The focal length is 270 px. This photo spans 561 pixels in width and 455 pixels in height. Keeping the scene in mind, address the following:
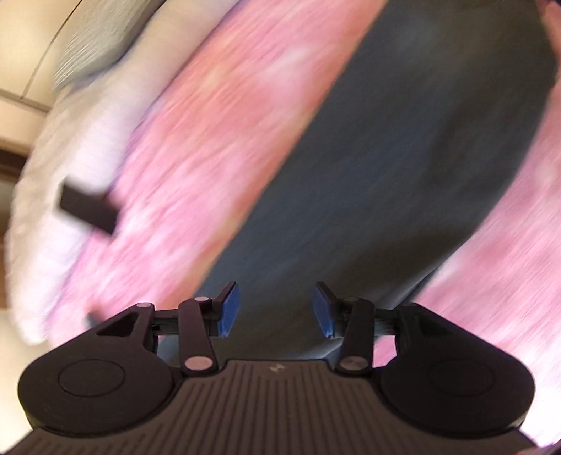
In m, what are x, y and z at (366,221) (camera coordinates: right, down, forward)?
(0.078, -0.006, 0.228)

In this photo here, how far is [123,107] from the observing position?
0.34 m

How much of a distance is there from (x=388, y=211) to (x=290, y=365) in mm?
192

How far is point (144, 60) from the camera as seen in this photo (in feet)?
1.06

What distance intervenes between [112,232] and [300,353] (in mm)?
387

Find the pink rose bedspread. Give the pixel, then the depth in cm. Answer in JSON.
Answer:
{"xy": [210, 139], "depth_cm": 32.9}

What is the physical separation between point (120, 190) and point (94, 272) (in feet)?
0.62

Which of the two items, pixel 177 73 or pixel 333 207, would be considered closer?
pixel 333 207

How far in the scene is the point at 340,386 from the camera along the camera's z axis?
0.170ft

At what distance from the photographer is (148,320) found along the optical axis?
78 millimetres

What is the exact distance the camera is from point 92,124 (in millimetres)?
339

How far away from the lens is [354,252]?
0.755 feet

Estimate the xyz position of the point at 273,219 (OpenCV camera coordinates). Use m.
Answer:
(-0.007, -0.009, 0.270)

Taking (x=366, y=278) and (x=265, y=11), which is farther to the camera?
(x=265, y=11)

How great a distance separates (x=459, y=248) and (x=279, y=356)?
0.681 feet

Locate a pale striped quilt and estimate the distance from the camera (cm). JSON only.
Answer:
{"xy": [61, 139], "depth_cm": 38.8}

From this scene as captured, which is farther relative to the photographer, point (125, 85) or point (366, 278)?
point (125, 85)

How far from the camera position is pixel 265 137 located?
0.29m

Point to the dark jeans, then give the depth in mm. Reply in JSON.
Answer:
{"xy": [388, 167], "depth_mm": 221}

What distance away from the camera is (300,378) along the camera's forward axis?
5.6 centimetres
